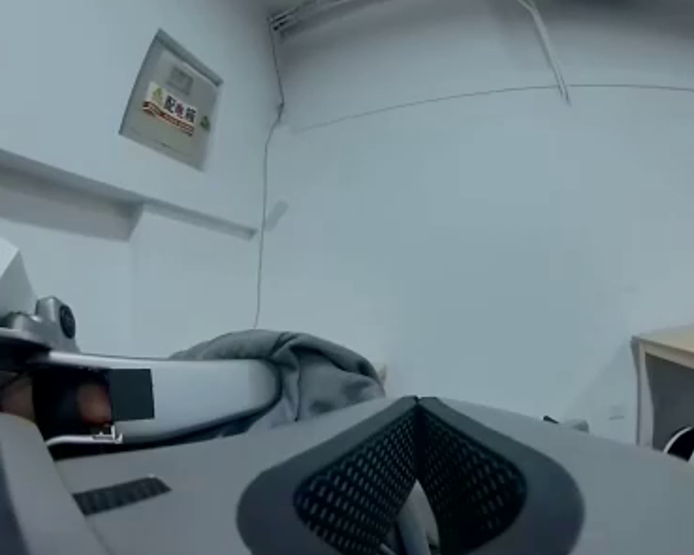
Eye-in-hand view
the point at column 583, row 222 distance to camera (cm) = 92.9
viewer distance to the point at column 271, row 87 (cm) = 154.9
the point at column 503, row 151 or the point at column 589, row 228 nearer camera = point at column 589, row 228
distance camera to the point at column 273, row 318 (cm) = 155.8
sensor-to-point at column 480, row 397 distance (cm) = 110.8
